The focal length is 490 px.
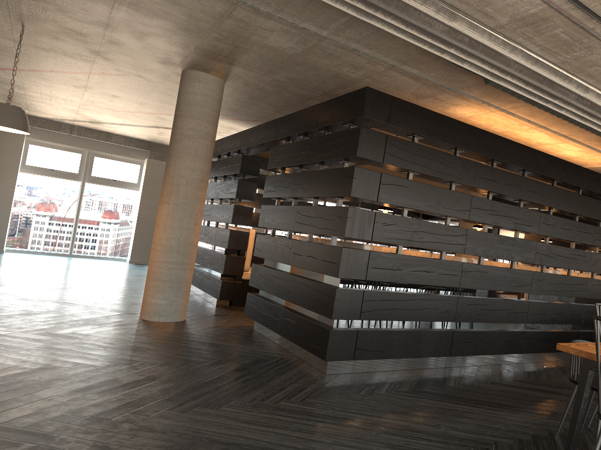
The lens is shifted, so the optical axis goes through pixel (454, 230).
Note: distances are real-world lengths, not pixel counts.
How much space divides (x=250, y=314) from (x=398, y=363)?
2307 mm

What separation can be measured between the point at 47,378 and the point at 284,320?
2.12 metres

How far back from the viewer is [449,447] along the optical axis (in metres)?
3.22

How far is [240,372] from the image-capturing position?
4254 mm

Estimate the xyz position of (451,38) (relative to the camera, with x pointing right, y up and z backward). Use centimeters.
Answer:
(-3, 129, -330)

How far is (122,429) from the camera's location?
9.32 feet

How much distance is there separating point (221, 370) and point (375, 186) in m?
2.13

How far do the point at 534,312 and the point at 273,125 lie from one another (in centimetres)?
427

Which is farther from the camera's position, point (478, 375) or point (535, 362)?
point (535, 362)

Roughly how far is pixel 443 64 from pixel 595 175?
3.25 metres

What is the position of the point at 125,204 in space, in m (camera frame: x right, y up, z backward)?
(-8.46, 0.66, -12.51)

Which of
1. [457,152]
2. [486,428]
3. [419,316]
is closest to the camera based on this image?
[486,428]

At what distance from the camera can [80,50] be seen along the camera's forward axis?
5.83 meters

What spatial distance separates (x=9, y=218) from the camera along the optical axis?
10.7 m

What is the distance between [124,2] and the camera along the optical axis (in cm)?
433

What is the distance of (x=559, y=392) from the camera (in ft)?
16.6

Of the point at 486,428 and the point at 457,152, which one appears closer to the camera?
the point at 486,428

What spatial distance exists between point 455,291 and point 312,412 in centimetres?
235

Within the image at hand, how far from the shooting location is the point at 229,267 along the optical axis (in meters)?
7.37

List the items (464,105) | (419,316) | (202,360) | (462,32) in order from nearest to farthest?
(462,32)
(202,360)
(419,316)
(464,105)

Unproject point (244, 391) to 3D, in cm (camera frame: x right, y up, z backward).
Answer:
(-163, -125, -378)

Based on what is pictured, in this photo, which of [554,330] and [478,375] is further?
[554,330]

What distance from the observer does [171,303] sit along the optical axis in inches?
234
